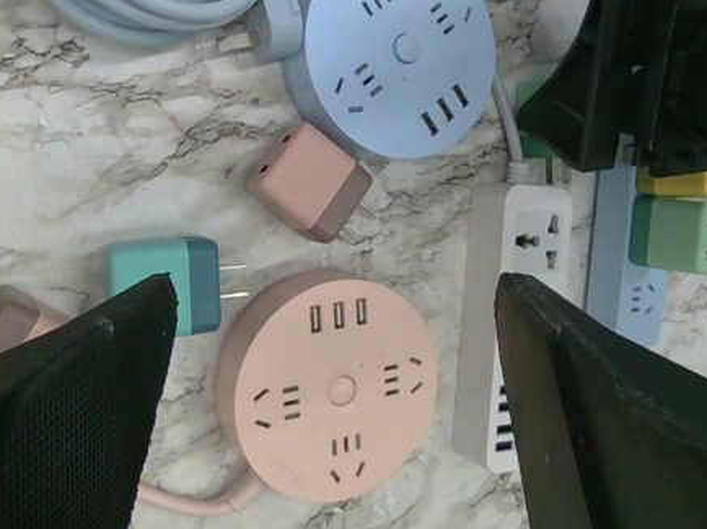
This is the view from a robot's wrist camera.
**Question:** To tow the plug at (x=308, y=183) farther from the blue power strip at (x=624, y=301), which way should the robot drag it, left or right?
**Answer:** left

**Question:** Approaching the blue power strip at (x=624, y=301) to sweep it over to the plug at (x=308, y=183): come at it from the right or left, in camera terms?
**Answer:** right

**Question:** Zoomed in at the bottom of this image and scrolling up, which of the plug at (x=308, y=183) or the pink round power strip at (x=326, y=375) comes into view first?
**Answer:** the pink round power strip

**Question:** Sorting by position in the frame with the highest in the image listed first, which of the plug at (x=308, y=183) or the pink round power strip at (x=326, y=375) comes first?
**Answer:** the plug

